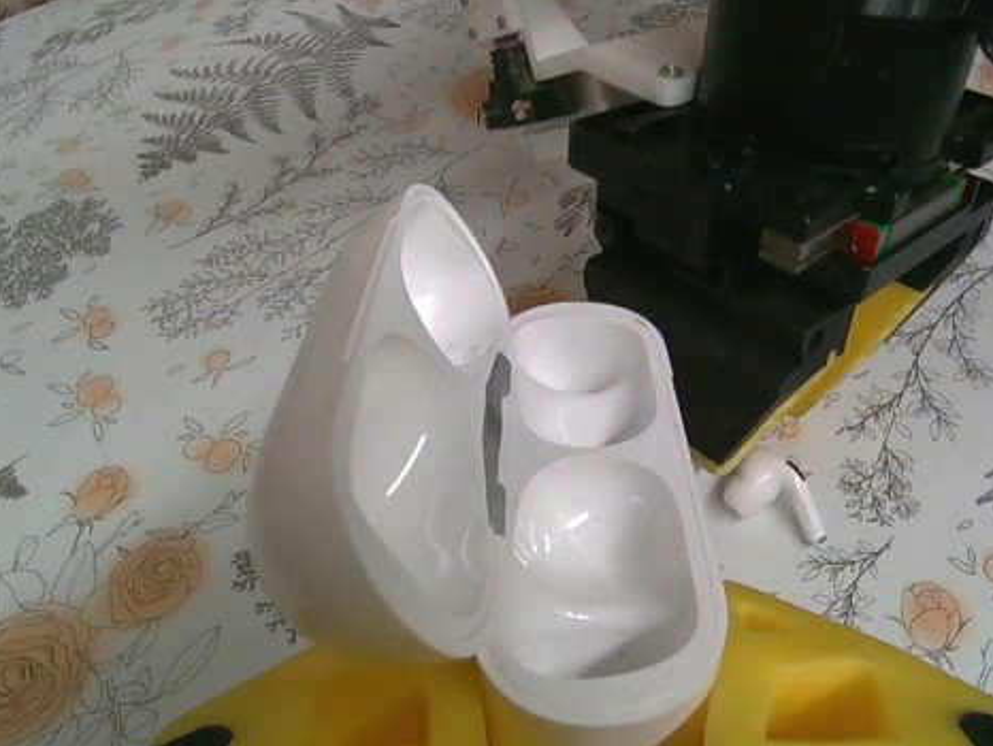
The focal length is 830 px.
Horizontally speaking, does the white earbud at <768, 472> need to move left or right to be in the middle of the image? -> Left.
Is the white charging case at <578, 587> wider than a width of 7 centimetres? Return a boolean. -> False
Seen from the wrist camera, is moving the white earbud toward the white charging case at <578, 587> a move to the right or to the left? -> Left.
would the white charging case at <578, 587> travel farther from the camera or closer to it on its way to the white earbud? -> Farther.
